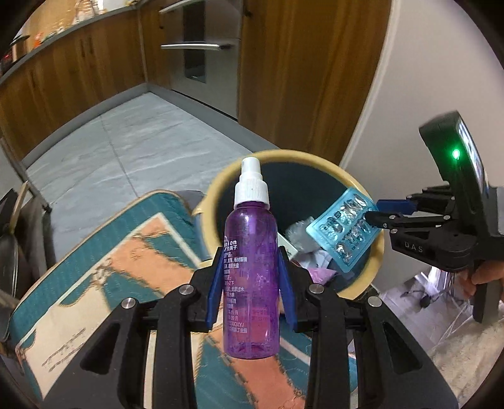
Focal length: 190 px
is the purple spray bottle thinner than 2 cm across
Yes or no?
no
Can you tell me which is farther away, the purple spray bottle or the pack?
pack
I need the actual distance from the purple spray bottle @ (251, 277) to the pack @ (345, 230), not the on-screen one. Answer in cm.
14.7
